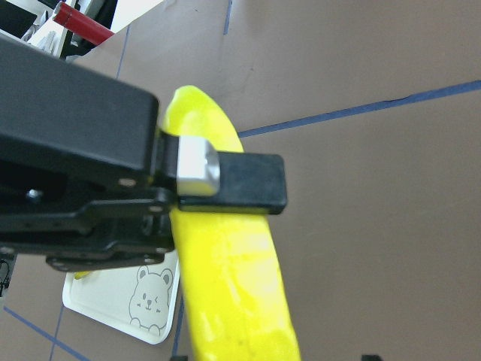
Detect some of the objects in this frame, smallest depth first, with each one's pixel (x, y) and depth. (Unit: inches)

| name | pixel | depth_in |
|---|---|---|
| white bear tray | [139, 302] | 22.7 |
| red cylinder | [77, 22] | 41.2 |

